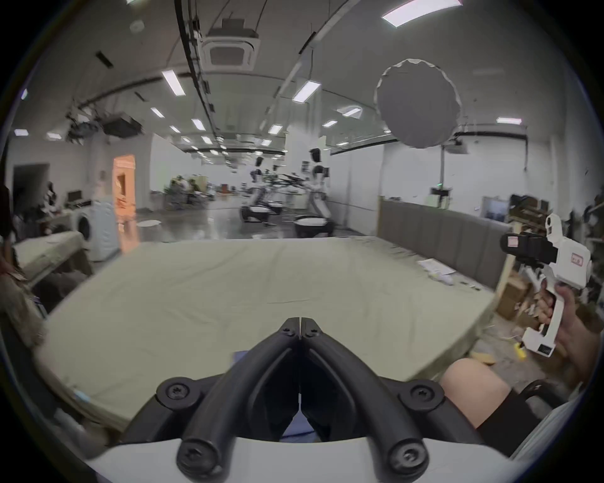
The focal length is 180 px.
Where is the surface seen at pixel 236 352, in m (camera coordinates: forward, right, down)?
(0.360, -0.160, 0.269)

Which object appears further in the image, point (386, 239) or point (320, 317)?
point (386, 239)

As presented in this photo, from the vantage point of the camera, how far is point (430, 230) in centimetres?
100.7

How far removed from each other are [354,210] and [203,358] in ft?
12.652

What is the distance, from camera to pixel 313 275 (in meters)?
0.832

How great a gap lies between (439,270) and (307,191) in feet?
7.660

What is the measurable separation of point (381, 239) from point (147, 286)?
1.733 m

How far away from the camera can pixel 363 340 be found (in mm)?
417

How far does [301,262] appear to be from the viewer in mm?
993

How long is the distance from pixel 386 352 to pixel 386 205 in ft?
4.358

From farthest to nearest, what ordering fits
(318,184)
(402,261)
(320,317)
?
1. (318,184)
2. (402,261)
3. (320,317)

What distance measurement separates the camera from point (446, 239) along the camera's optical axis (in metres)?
0.886

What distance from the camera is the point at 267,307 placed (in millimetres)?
566

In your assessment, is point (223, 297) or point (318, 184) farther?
point (318, 184)

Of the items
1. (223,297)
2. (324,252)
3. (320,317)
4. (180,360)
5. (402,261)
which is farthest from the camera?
(324,252)

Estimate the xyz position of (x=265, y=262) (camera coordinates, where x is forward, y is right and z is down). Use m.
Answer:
(0.987, -0.206, 0.112)

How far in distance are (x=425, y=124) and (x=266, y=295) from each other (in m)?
1.708

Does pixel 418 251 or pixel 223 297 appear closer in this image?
pixel 223 297

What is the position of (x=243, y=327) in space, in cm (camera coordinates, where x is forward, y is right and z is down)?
(45.7, -16.8, 24.4)

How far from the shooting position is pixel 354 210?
381.2 centimetres

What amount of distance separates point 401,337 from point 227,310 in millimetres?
541

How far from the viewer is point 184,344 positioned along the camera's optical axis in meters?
0.351

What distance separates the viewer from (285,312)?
54.7 cm
